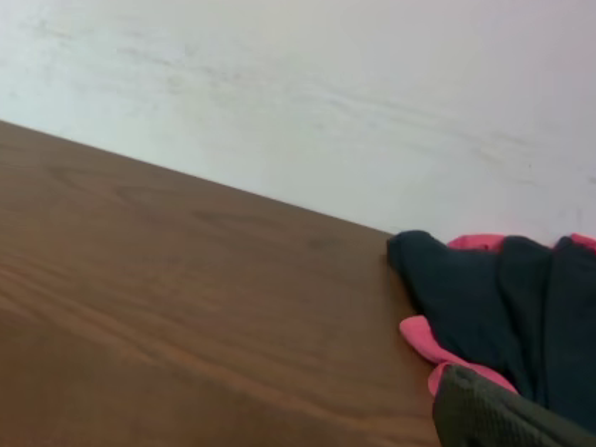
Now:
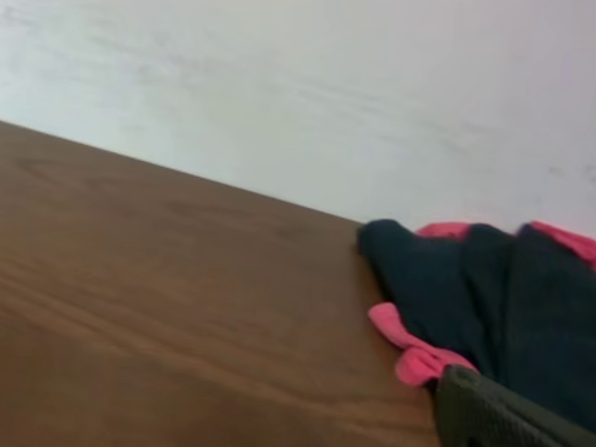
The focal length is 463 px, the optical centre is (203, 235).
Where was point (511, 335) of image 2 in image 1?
[550, 352]
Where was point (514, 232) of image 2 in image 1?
[552, 245]
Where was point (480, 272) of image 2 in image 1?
[516, 286]
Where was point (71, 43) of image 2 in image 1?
[103, 54]
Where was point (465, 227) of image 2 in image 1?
[500, 239]
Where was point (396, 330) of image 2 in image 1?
[428, 345]
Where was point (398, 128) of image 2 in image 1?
[431, 138]
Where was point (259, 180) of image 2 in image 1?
[287, 189]
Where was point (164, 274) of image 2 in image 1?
[192, 282]
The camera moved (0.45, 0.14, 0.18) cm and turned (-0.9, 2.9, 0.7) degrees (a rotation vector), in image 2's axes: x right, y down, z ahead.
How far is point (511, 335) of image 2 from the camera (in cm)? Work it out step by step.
Same point in image 1: (550, 352)
Lens distortion: small
Corrected for the turn = (550, 352) rotated by (0.9, -2.9, -0.7) degrees = (515, 336)
Parallax in x = 515 - 511 = 4 px, too small to triangulate
Depth ≈ 36.5 cm
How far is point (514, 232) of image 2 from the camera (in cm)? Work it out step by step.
Same point in image 1: (552, 245)
Lens distortion: small
Corrected for the turn = (552, 245) rotated by (0.9, -2.9, -0.7) degrees = (517, 234)
Parallax in x = 517 - 514 = 3 px, too small to triangulate
Depth ≈ 56.1 cm
